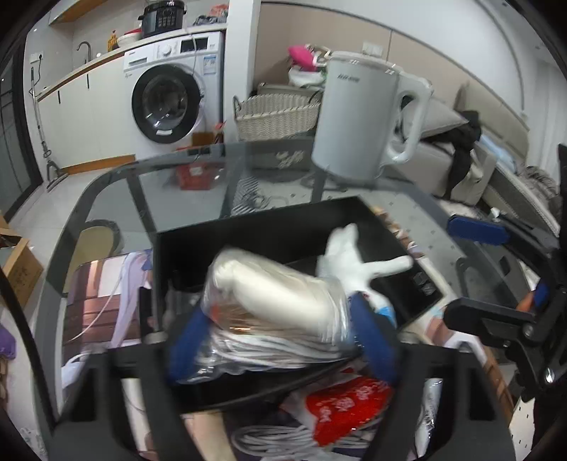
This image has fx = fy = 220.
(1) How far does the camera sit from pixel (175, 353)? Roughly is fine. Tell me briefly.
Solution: About 6 centimeters from the camera.
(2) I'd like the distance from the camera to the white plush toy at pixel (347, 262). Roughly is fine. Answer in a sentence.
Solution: The white plush toy at pixel (347, 262) sits about 16 centimeters away.
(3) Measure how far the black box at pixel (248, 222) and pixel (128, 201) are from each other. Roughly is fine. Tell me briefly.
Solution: About 27 centimeters, straight-line.
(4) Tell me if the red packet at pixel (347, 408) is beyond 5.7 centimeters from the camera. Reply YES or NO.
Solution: YES
